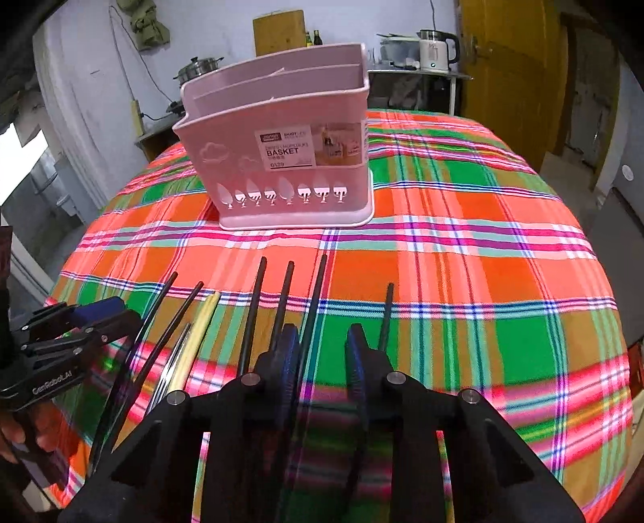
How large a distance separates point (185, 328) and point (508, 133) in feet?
6.016

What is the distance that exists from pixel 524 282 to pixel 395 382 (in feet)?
0.452

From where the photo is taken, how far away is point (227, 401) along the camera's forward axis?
2.63 inches

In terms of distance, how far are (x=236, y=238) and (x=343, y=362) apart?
14.1 cm

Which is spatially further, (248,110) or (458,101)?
(458,101)

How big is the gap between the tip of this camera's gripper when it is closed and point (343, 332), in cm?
1.8

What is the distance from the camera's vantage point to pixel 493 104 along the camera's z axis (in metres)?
0.929

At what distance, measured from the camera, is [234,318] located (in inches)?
6.26

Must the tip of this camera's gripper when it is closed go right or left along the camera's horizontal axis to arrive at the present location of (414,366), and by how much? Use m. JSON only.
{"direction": "right", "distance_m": 0.051}

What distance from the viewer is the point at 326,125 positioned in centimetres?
13.6

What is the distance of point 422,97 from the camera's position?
3.847 feet

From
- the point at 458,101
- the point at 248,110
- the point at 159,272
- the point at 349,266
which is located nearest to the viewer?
the point at 248,110

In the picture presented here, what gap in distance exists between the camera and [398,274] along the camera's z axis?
0.527 ft

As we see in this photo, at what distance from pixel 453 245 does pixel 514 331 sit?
3.11 inches

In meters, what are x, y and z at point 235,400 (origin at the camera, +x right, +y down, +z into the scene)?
(-0.027, 0.041, 0.067)

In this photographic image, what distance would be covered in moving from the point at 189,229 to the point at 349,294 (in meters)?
0.178

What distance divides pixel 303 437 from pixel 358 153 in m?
0.175

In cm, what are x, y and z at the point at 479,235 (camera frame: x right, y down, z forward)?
(12.8, -2.8, 16.8)

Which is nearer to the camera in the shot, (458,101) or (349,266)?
(349,266)

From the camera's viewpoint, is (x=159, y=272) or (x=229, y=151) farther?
(x=159, y=272)

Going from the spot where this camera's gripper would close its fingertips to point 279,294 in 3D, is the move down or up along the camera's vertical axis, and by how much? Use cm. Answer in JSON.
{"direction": "up", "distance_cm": 2.0}

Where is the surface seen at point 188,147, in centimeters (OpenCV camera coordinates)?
(-10.2, -9.5, 15.5)

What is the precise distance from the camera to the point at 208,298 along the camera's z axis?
0.170 metres

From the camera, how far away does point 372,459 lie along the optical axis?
0.095 meters

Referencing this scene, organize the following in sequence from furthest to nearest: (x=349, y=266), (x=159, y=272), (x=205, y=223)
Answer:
(x=205, y=223) > (x=159, y=272) > (x=349, y=266)

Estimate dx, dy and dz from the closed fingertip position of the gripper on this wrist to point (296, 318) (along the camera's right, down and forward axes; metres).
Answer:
(-0.016, -0.006, 0.024)

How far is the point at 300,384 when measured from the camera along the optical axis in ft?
0.416
